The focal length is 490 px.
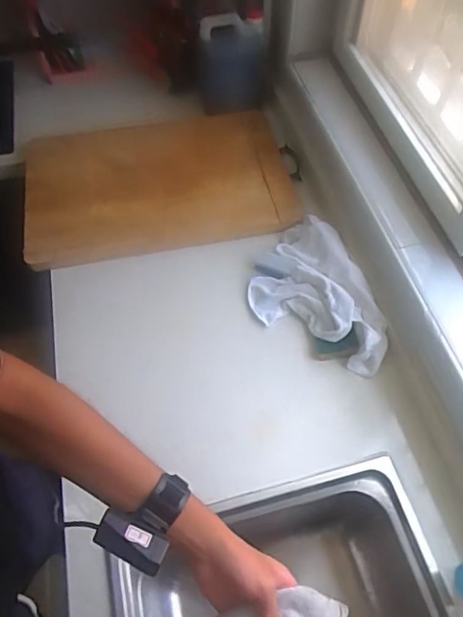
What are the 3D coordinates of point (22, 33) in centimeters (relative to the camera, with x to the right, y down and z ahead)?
(-52.1, -68.5, 121.0)

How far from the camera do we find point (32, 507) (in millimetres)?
704

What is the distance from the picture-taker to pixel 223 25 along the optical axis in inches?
42.27

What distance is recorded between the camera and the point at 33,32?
1.236m

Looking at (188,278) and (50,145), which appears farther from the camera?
(50,145)

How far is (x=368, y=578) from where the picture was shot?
879mm

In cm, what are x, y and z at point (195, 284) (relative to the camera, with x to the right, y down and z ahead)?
(-7.2, -4.7, 97.9)

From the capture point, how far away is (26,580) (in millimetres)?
637

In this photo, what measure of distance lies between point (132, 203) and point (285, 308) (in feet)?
1.315

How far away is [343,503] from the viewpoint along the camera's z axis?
2.606ft

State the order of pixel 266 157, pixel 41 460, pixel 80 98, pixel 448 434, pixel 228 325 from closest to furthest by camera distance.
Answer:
pixel 41 460 < pixel 448 434 < pixel 228 325 < pixel 266 157 < pixel 80 98

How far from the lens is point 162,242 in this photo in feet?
3.303

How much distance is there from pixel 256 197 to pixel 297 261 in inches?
8.31

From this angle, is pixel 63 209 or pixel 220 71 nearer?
pixel 63 209

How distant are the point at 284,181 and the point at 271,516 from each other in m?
0.691

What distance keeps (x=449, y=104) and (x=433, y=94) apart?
60 millimetres

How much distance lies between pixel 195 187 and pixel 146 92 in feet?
1.302

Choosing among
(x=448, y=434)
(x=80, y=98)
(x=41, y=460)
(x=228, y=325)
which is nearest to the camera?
(x=41, y=460)

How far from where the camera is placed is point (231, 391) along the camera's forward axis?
928mm

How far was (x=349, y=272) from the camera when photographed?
891 mm

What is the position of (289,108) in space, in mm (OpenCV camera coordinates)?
(134, -461, 1119)

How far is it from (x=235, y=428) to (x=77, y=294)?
1.345 feet
